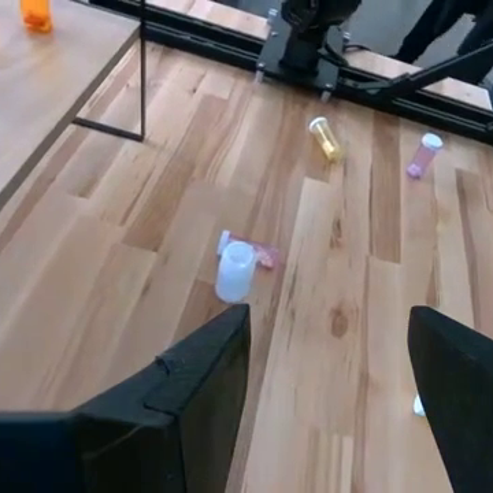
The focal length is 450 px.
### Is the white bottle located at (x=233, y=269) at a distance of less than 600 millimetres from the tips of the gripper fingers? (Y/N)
Y

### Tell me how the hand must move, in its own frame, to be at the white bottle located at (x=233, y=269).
left 68 millimetres, down 97 millimetres, forward 273 millimetres

